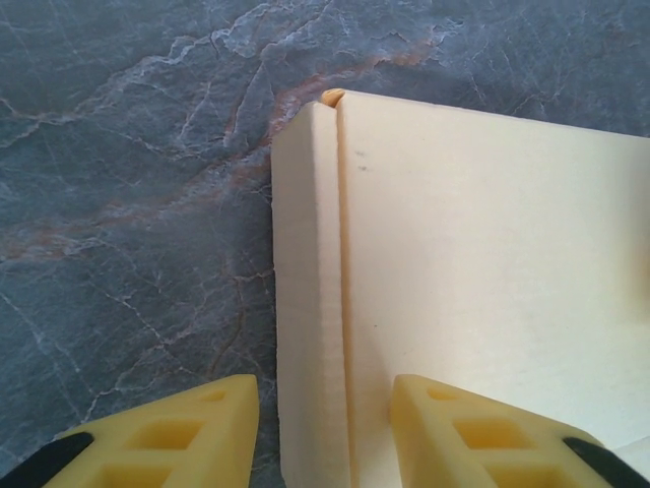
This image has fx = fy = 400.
The spot at pixel (300, 347) is how far from the camera? No need to be exact. Say it as you would aloud.

Ten centimetres

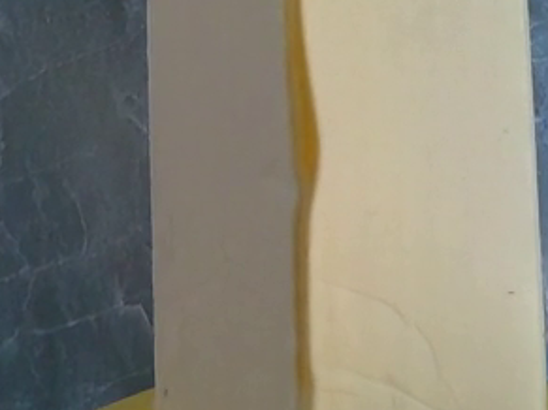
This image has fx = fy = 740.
The spot at pixel (245, 200) is how far from the camera? No need to be exact. Say it as you would aloud.

Seven centimetres

